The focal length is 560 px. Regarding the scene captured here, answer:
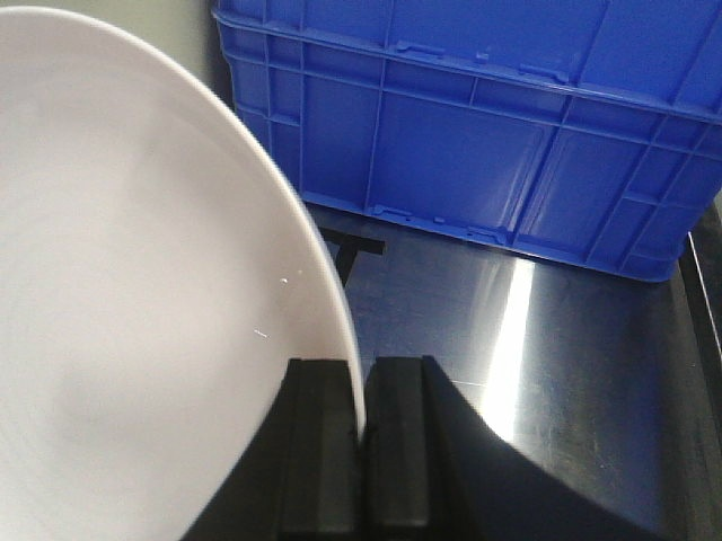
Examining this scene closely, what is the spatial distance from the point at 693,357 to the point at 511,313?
14.3cm

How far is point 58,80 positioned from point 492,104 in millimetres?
332

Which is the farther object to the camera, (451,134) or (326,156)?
(326,156)

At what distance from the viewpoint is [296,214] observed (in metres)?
0.124

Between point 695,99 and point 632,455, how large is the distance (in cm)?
24.5

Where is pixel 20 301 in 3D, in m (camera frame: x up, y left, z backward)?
(-0.015, 0.102, -0.170)

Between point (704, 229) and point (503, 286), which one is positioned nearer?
point (503, 286)

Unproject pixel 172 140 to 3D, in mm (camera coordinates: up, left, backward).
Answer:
(29, 49, -146)

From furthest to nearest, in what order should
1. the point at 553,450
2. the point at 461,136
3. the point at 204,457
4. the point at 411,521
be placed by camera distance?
the point at 461,136 > the point at 553,450 > the point at 204,457 > the point at 411,521

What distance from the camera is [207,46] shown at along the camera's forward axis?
478mm

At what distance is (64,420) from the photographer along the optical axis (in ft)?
0.577

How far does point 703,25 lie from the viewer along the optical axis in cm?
34.8

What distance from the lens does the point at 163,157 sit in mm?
150

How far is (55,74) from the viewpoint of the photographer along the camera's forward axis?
0.148 meters

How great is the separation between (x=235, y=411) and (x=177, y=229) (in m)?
0.054

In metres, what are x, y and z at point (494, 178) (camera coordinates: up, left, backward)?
(0.061, -0.113, -0.465)

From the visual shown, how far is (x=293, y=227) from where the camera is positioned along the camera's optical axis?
0.427 ft

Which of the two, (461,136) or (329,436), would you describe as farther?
(461,136)

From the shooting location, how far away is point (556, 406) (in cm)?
40.1

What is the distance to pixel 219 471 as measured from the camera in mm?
158

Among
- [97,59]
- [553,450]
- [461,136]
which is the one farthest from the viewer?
[461,136]

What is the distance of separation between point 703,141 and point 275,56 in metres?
0.321

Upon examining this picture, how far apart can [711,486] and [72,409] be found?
39.2 cm
